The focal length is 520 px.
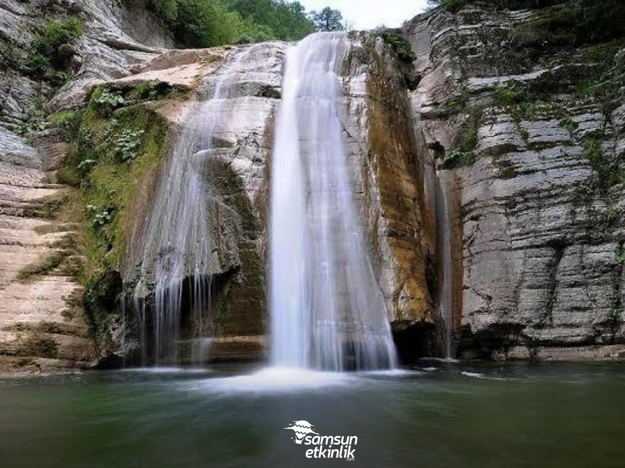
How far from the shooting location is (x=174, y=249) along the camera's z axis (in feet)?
28.3

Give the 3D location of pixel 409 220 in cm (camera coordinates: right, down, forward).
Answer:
(176, -24, 939)

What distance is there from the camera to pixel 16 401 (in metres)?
5.43

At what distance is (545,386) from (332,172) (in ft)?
16.9

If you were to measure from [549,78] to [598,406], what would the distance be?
28.9 ft

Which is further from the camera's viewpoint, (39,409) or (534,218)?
(534,218)

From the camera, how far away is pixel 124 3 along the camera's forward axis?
802 inches

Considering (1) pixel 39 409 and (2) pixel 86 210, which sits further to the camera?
(2) pixel 86 210

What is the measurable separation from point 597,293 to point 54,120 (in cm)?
1255

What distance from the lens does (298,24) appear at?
37.1 m

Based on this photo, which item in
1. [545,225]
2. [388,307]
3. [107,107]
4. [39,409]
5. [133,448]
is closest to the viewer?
[133,448]

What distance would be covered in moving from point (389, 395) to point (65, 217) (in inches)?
305

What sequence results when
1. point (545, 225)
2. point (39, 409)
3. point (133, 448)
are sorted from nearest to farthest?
point (133, 448), point (39, 409), point (545, 225)

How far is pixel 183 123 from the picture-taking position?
10.4m

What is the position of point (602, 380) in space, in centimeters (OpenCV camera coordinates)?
(367, 186, 653)

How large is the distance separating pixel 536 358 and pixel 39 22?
16.6 m

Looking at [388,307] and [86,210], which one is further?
[86,210]

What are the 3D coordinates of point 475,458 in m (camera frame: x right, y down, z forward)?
(1.04, 1.43, 3.29)

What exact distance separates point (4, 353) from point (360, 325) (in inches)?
210

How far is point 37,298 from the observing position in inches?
341

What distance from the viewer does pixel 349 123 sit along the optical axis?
1029cm

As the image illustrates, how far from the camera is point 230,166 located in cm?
927

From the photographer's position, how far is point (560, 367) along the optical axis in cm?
794
